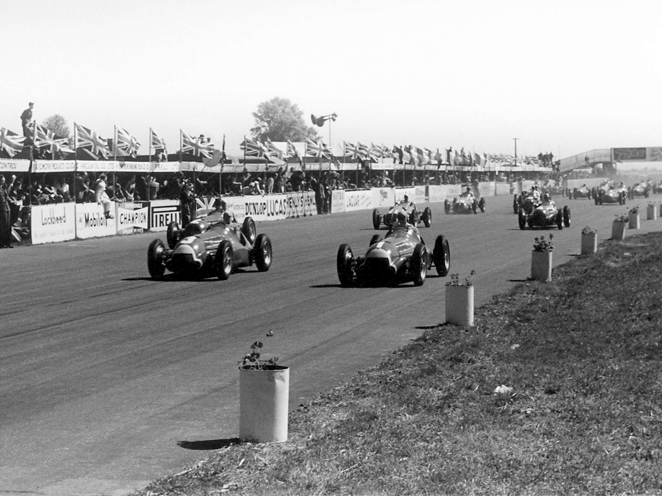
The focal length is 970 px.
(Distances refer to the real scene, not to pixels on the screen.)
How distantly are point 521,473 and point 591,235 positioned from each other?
67.9 ft

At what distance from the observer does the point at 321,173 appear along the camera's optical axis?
2112 inches

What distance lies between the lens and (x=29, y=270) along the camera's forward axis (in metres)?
22.5

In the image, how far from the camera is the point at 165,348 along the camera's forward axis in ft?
40.4

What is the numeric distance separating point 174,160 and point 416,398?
3561 cm

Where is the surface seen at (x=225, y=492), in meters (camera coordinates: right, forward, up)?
(-0.71, 6.49, -1.64)

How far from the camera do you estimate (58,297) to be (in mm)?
17557

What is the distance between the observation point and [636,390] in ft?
30.4

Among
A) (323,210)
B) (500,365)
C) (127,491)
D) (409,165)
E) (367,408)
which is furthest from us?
(409,165)

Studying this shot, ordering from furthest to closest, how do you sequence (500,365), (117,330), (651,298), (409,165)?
1. (409,165)
2. (651,298)
3. (117,330)
4. (500,365)

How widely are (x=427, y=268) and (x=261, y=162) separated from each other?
28.6 meters

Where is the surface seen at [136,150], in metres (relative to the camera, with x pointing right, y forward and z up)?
(-7.31, 36.48, 3.66)

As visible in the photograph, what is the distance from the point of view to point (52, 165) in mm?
30862

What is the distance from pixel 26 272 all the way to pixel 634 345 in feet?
48.2

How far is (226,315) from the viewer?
601 inches

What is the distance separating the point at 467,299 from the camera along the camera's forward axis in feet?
45.0

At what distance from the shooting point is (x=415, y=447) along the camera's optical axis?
7536 millimetres

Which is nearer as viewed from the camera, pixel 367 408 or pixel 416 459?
pixel 416 459

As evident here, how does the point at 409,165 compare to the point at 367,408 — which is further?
the point at 409,165

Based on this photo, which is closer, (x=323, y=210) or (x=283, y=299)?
(x=283, y=299)

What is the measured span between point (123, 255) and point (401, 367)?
1650 cm

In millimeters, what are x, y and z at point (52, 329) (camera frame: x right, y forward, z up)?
(-3983, 13868, -1163)

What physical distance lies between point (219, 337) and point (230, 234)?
27.8ft
